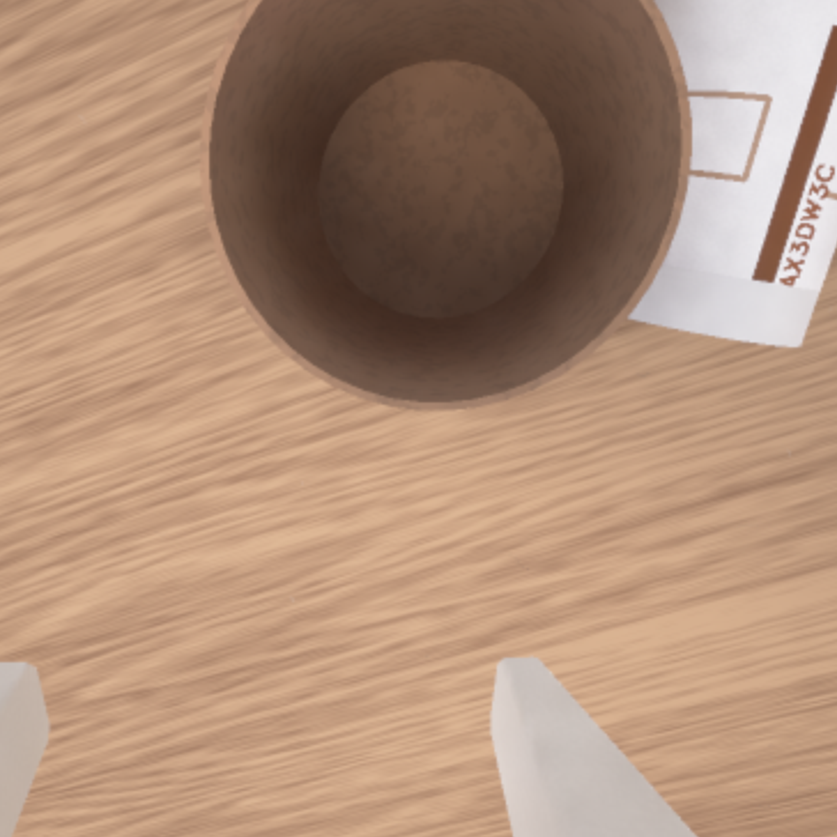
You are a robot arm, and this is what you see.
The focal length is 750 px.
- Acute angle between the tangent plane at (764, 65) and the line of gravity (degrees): 74
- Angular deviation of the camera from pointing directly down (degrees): 15
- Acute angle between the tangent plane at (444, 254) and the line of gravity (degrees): 90
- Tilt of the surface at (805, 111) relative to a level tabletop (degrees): 5
